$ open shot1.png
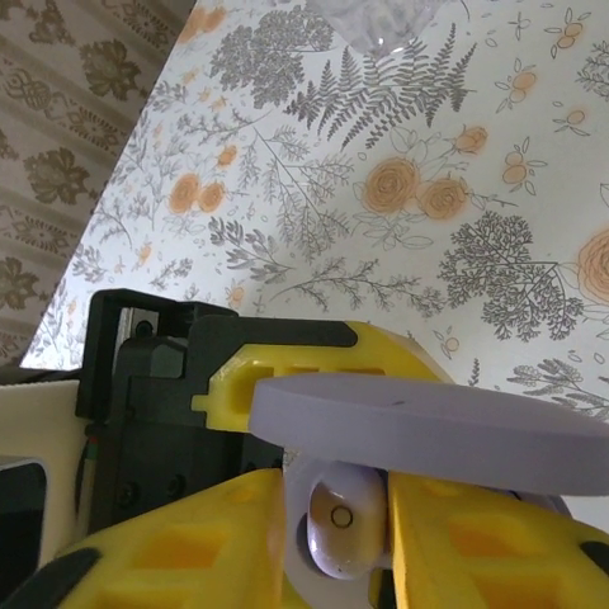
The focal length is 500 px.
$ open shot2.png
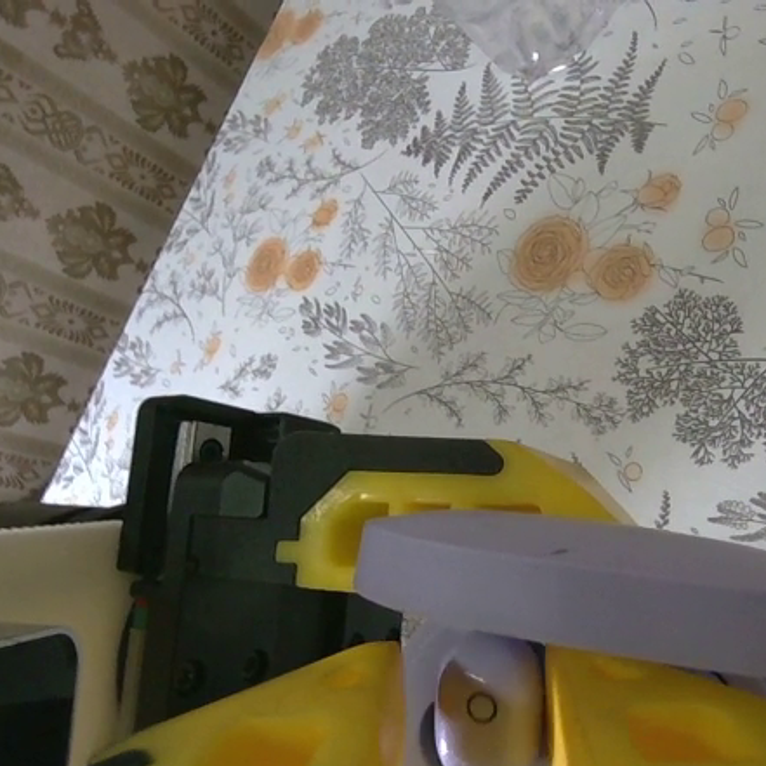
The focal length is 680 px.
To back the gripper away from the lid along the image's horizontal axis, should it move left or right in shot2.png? left
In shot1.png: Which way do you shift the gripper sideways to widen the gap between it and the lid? left
